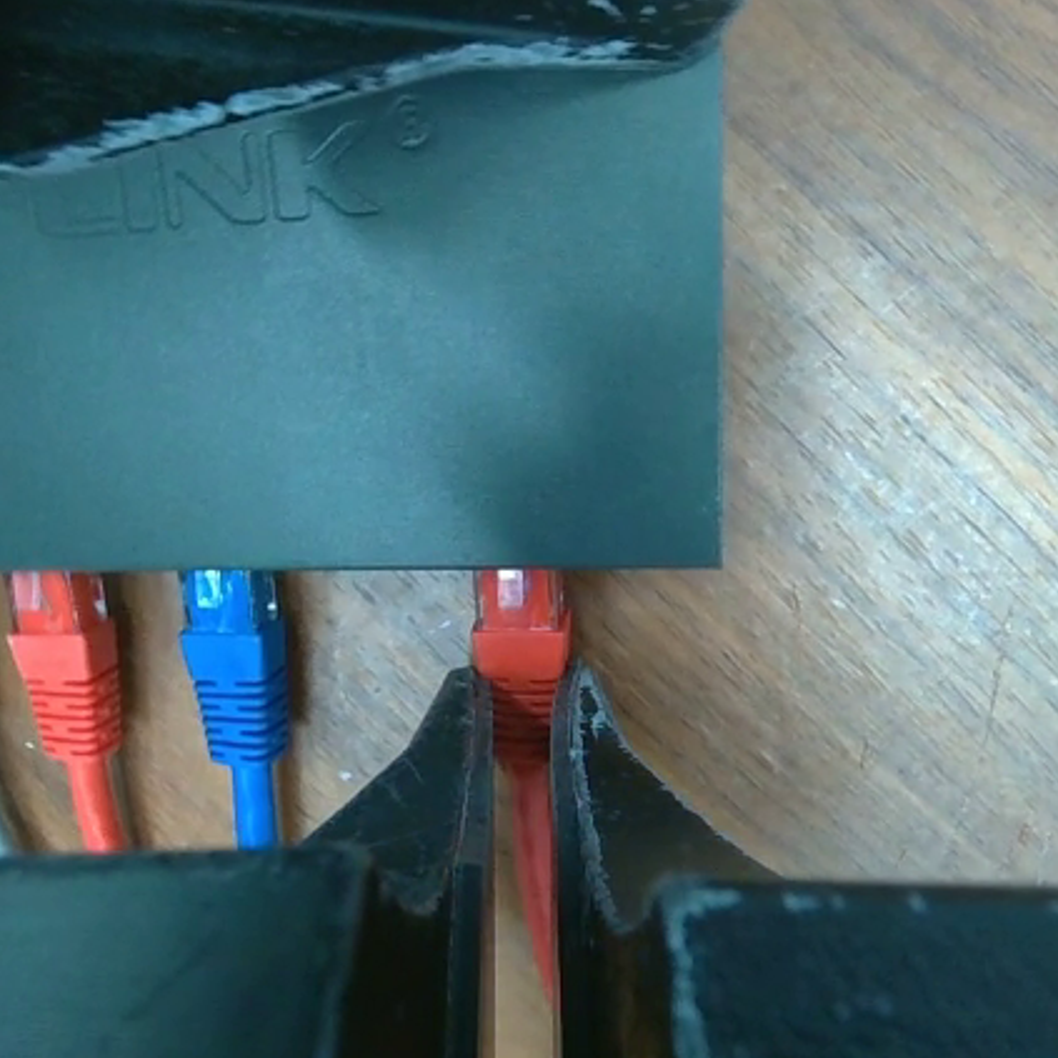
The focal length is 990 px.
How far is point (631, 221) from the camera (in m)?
0.115
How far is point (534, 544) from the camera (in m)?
0.124
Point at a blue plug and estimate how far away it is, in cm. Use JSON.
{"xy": [231, 644], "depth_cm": 14.4}
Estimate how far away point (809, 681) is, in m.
0.147
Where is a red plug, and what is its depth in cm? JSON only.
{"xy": [66, 639], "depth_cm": 14.7}
